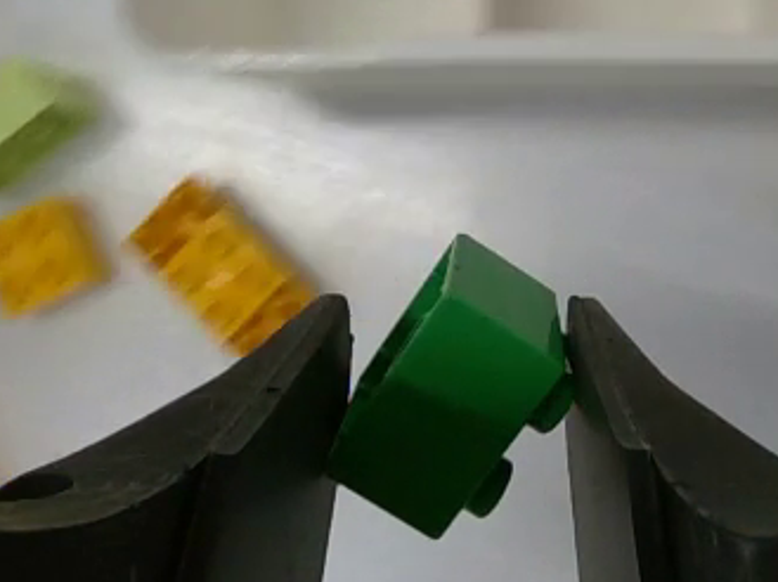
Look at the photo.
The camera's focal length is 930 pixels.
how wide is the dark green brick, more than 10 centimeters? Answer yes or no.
No
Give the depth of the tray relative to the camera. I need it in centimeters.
21.4 centimeters
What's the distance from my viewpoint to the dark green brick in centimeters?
12.0 centimeters
